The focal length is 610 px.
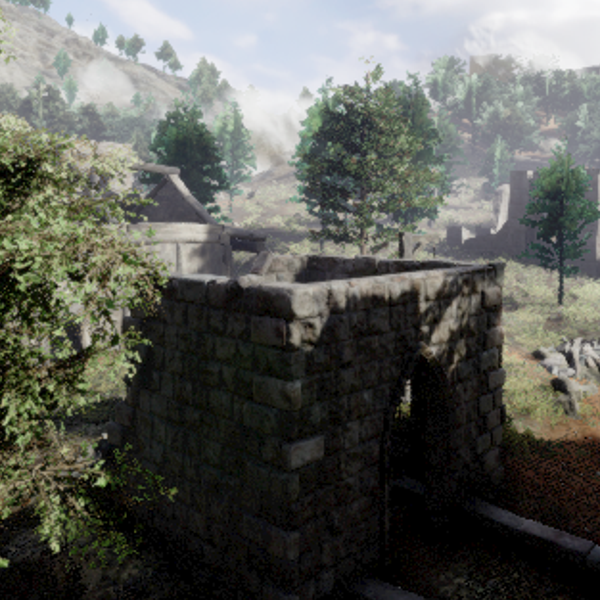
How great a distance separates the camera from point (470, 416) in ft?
39.6

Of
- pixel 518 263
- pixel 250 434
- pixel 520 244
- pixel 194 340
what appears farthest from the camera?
pixel 520 244

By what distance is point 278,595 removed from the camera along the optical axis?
30.2ft

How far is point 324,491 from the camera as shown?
9418 millimetres

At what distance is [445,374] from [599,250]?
104 feet

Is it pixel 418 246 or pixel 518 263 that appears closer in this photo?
pixel 418 246

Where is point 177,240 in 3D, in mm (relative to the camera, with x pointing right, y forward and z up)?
(-5033, 26372, 2603)

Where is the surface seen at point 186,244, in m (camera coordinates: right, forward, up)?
(-4.71, 26.79, 2.48)

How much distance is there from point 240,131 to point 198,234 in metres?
41.9

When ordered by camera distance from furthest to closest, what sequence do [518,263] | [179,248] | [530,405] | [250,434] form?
1. [518,263]
2. [179,248]
3. [530,405]
4. [250,434]

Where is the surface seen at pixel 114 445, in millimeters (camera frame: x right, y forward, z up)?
(-3446, 12611, -2673)

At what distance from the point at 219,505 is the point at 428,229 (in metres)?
43.0

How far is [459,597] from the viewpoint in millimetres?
10386

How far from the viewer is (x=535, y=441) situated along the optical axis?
15044 mm

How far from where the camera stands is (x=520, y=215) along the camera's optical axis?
40.2 metres

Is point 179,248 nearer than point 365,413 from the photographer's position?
No

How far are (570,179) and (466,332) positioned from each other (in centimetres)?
1953

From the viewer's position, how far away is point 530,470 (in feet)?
45.9

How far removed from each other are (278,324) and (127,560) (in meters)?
5.41

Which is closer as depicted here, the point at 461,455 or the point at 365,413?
the point at 365,413

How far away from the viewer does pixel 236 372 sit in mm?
9589

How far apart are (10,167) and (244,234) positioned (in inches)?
856

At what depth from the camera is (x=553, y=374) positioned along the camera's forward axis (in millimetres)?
19871
